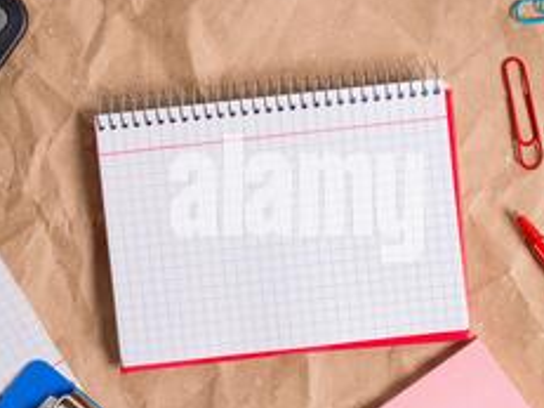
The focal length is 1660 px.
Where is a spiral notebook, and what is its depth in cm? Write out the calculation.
Location: (286, 222)
Edges: (111, 241), (460, 208)
Size in pixels = sqrt((460 - 111)**2 + (241 - 208)**2) = 351 px
Real size ~ 14.1 cm
Distance from the camera = focal length * real size / size in pixels = 1660 * 14.1 / 351 = 66.7 cm
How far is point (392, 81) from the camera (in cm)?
67.0
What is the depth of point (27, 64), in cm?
66.7
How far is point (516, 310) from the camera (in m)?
0.671
